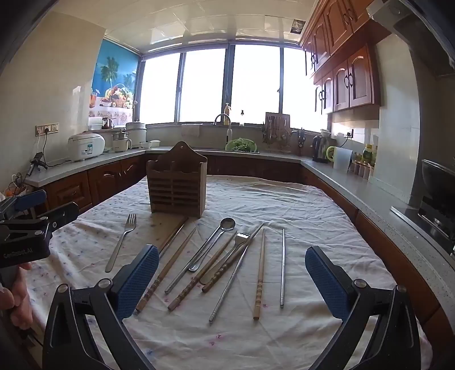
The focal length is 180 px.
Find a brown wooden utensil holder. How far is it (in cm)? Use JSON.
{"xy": [177, 176], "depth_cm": 40.3}
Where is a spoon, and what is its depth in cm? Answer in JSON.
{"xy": [228, 224], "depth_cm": 39.5}
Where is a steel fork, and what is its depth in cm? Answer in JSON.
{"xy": [130, 225], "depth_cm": 36.1}
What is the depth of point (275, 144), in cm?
170.3
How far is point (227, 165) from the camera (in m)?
1.45
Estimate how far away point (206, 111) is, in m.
2.03
